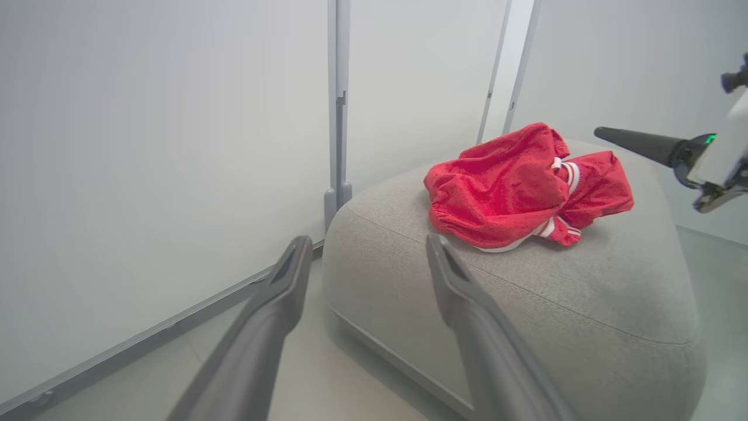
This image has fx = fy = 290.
Q1. For a two-finger grasp, how wide is the clothing?
A) 27 cm
B) 15 cm
A1. B

Q2. Give an estimate of the overall length of the clothing.
A) 55 cm
B) 28 cm
C) 110 cm
A2. B

Q3. Report the depth value at the seat.
A) 34 cm
B) 74 cm
A3. A

Q4. What's the distance to the clothing from the camera position?
A) 9 cm
B) 40 cm
C) 5 cm
D) 19 cm
A4. B

